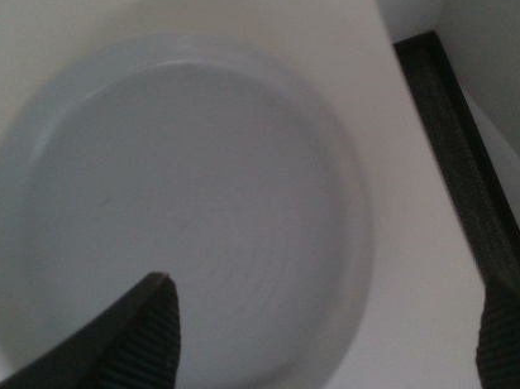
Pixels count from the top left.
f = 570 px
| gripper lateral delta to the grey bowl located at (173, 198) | 2.7 in left |
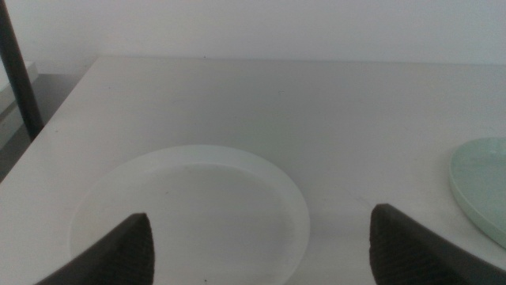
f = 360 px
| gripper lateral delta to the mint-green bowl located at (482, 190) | 9.2 in right |
